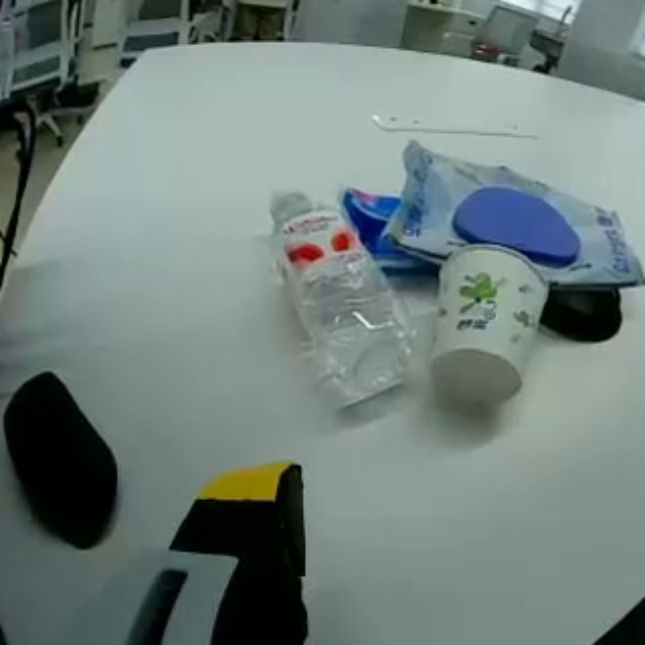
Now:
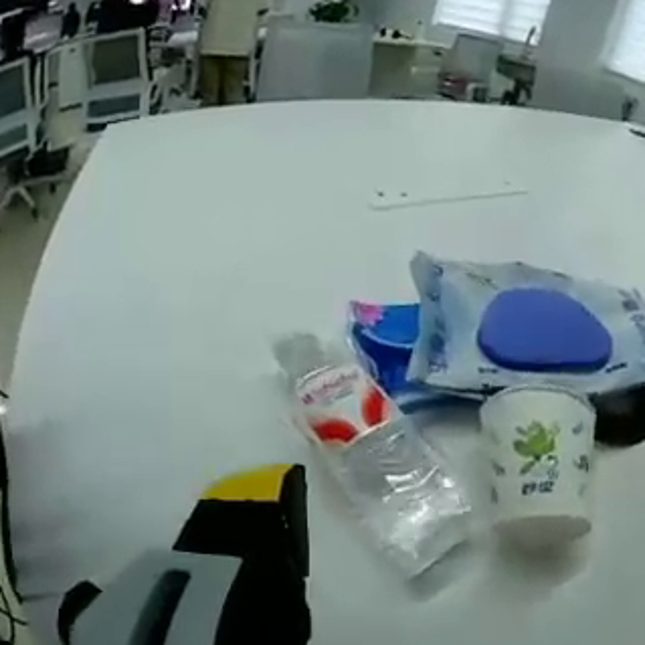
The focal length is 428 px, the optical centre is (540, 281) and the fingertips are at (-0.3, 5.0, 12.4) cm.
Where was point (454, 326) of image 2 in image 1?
[433, 204]
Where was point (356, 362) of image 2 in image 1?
[339, 215]
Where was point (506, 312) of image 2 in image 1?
[484, 202]
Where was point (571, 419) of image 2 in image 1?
[519, 280]
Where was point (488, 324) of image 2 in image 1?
[465, 209]
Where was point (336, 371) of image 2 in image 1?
[318, 213]
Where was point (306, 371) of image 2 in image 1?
[294, 216]
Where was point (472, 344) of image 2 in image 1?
[447, 222]
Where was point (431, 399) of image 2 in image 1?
[403, 267]
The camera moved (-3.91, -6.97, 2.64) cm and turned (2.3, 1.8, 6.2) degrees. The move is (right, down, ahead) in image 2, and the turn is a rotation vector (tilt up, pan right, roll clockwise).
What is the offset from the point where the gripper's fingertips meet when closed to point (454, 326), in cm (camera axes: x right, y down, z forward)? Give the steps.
Same point in image 1: (433, 204)
Lens distortion: small
Without the rotation = (433, 204) rotated by (-2.3, -1.8, -6.2) degrees = (412, 234)
Parallax in y = 234 - 326 = -92 px
Pixels from centre = 234 - 281 = -47 px
Depth = (focal length * move down - pixels from centre * move ahead) / parallax = (428 * (-6.97) - (-47) * 2.64) / (-92) = (-2983.16 - (-124.08)) / (-92) = -2859.08 / (-92) = 31.1 cm
Right of the camera ≈ -6.4 cm
Down from the camera ≈ 3.3 cm
Offset = (right, down, depth) - fingertips = (-6.4, 3.3, 31.1) - (-0.3, 5.0, 12.4) = (-6.1, -1.7, 18.7) cm
Between the fingers? no
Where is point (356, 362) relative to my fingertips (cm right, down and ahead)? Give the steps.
Same point in image 1: (339, 215)
Lens distortion: too large to triangulate
Depth by eye ≈ 23.9 cm
Right of the camera ≈ -11.1 cm
Down from the camera ≈ 4.9 cm
Offset = (right, down, depth) - fingertips = (-11.1, 4.9, 23.9) - (-0.3, 5.0, 12.4) = (-10.8, -0.1, 11.5) cm
Between the fingers? no
